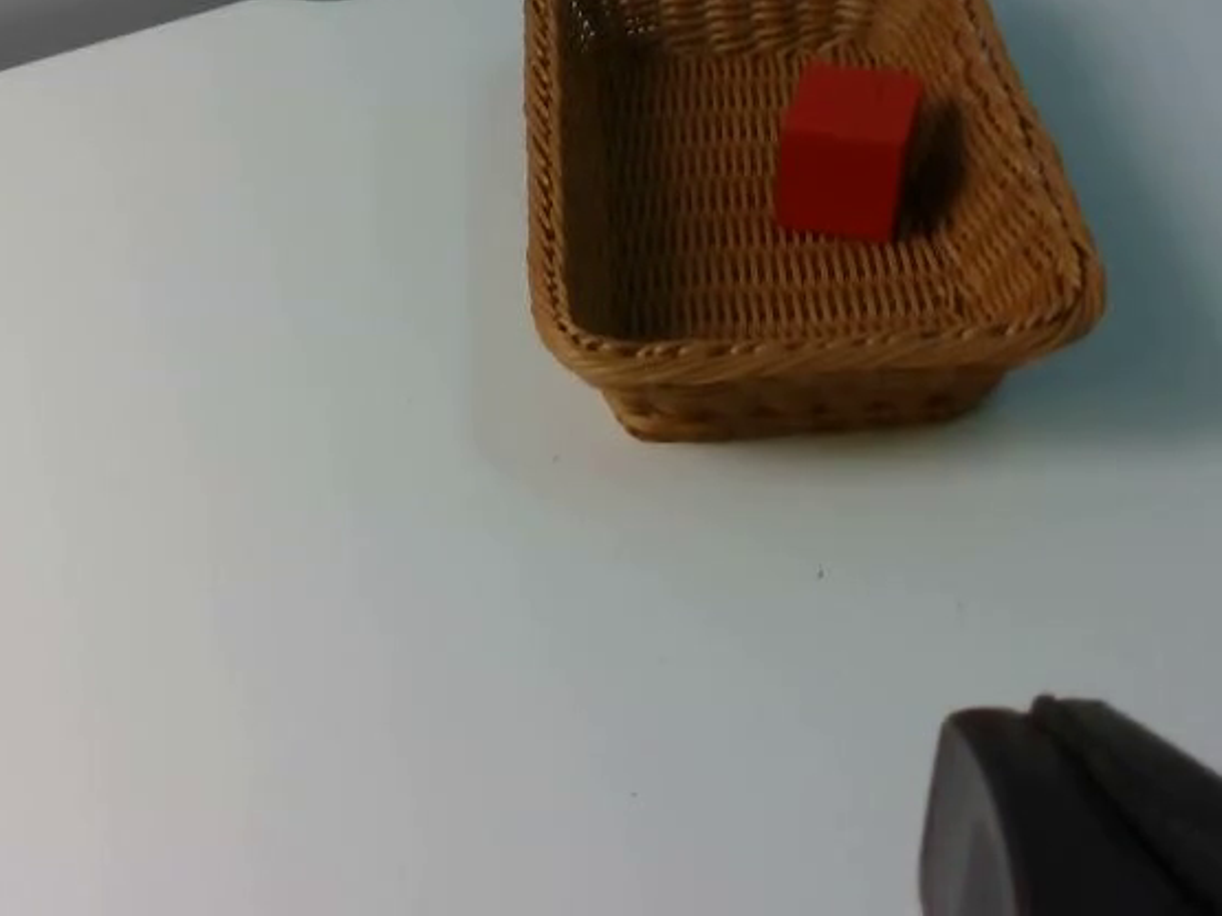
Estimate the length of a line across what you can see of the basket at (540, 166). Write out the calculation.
Physical size ≈ 20.5 cm
Opposite edges: (528, 194), (1057, 154)
Size in pixels = sqrt((1057 - 528)^2 + (194 - 154)^2) = 531 px
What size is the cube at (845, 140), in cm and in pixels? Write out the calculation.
Physical size ≈ 7.1 cm
Opposite edges: (826, 233), (860, 69)
Size in pixels = sqrt((860 - 826)^2 + (233 - 69)^2) = 167 px
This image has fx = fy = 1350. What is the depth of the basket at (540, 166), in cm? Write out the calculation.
Depth = focal length * physical size / size in pixels = 1350 * 20.5 / 531 = 52.1 cm
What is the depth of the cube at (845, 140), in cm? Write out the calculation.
Depth = focal length * physical size / size in pixels = 1350 * 7.1 / 167 = 57.4 cm
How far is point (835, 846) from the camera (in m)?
0.415
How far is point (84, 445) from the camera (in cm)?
54.6
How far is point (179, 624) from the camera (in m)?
0.485
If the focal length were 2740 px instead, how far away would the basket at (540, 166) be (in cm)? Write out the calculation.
Depth = focal length * physical size / size in pixels = 2740 * 20.5 / 531 = 105.8 cm
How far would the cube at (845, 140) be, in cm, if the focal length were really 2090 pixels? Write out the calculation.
Depth = focal length * physical size / size in pixels = 2090 * 7.1 / 167 = 88.9 cm
